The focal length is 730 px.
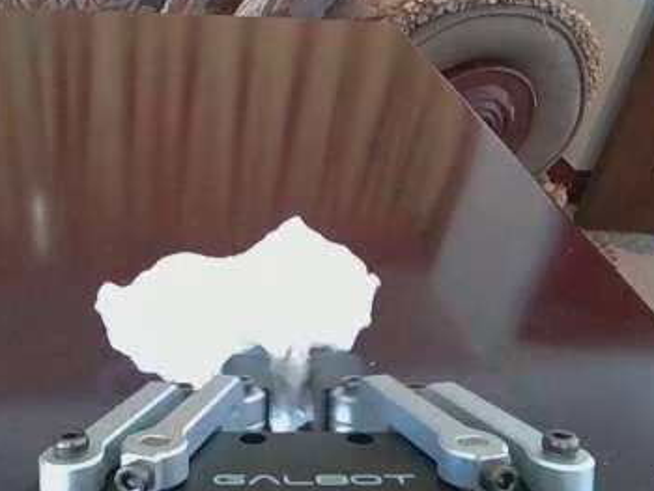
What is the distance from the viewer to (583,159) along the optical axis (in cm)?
186.6

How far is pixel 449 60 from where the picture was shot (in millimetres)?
872

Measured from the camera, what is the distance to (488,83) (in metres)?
0.907

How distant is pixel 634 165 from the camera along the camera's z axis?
5.810 ft

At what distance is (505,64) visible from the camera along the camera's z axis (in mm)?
897

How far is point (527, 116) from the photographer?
956 millimetres

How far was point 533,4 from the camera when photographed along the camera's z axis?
0.870m

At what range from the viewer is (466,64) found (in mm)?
887
